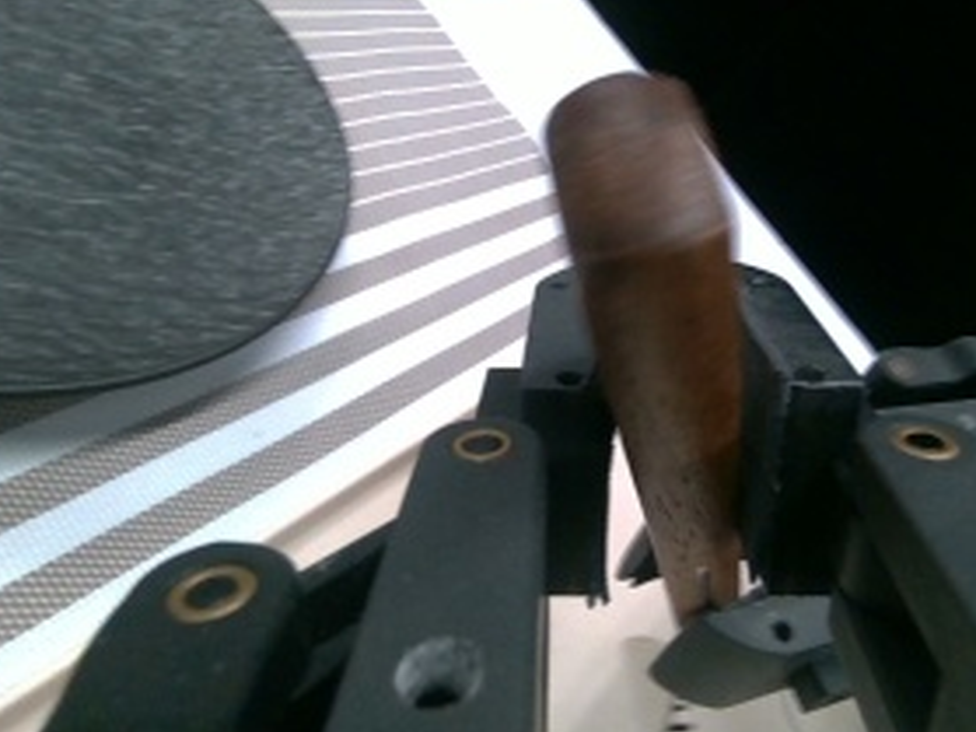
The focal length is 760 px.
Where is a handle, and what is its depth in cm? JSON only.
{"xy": [645, 222], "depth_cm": 6.3}
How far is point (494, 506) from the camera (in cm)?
6.5
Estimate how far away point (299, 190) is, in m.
0.260
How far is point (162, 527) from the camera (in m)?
0.195
